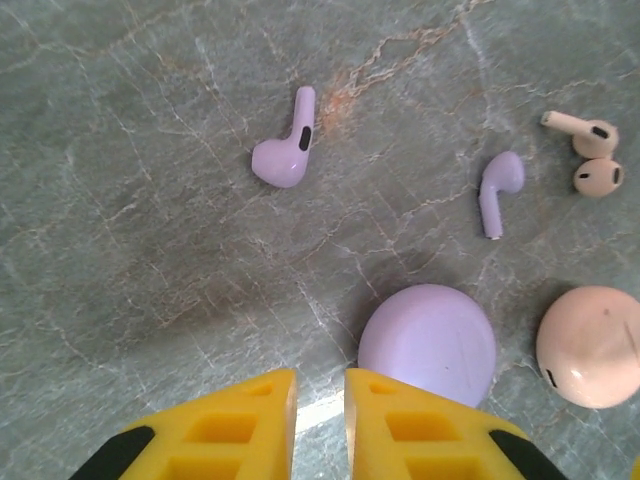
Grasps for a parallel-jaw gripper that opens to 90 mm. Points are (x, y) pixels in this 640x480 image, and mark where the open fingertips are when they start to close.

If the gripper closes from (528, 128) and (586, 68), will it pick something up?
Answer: No

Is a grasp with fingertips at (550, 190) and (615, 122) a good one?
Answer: Yes

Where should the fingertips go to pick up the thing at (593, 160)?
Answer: [[551, 170], [609, 115]]

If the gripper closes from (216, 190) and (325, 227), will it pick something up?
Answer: No

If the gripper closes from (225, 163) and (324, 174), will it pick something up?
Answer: Yes

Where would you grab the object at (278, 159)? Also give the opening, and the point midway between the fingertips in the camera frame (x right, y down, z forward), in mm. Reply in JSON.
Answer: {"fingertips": [[171, 109], [372, 149]], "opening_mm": 64, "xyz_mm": [-11, -34, 122]}

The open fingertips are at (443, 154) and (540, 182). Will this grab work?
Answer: Yes

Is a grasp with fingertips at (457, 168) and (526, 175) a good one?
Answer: Yes

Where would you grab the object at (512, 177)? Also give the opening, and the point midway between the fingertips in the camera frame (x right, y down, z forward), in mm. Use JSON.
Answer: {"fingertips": [[433, 157], [544, 204]], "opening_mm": 56, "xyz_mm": [67, -22, 149]}

